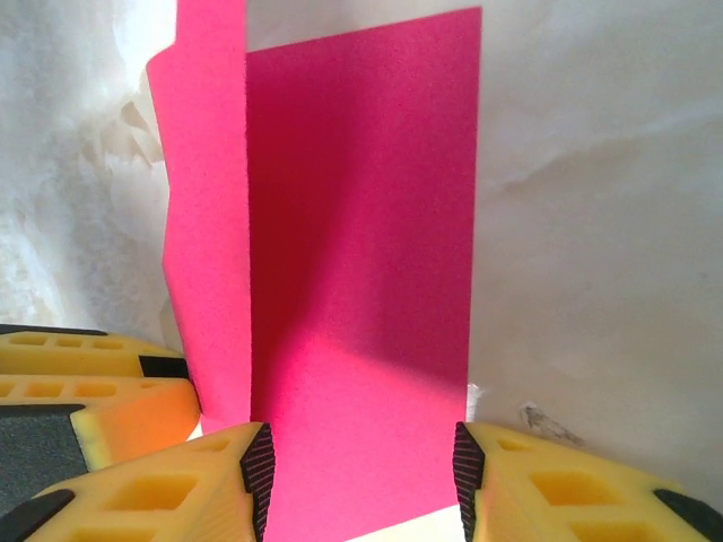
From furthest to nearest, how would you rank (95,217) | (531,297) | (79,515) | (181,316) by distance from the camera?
(95,217), (181,316), (531,297), (79,515)

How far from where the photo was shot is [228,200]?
119mm

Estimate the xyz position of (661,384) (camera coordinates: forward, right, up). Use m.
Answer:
(0.070, 0.048, -0.017)

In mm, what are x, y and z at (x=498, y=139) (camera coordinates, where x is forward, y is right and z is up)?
(75, 23, 23)

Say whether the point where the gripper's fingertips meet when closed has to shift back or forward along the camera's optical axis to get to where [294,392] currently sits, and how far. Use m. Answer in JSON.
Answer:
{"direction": "forward", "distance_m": 0.032}

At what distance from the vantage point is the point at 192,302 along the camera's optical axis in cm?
13.9

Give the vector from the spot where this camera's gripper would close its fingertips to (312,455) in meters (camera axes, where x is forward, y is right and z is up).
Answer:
(0.036, -0.015, -0.017)

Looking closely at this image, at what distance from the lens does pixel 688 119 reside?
59 mm

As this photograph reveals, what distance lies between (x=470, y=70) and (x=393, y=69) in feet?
0.050

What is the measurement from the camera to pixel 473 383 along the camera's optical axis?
0.299 feet

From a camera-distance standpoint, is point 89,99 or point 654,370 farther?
point 89,99

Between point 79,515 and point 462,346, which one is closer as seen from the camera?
point 79,515

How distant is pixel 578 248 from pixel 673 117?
0.073ft

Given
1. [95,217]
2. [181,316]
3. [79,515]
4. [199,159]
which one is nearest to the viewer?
[79,515]

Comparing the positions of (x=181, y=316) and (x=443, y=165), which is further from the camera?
(x=181, y=316)

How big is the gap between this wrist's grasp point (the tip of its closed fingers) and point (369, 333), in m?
0.024

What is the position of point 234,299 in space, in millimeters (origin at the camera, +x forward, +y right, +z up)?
(129, -37, -7)

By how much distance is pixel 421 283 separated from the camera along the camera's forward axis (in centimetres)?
9.2

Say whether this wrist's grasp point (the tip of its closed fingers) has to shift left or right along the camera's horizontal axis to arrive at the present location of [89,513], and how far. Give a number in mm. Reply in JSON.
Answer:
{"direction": "left", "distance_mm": 37}

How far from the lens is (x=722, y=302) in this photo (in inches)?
2.47

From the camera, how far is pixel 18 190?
216 mm

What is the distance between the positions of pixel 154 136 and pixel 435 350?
0.348ft

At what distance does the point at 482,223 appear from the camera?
0.081 meters

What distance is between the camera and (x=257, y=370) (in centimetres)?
13.2

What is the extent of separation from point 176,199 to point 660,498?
132 millimetres

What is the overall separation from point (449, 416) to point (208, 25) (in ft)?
0.355

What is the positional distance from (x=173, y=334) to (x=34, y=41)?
12.1 cm
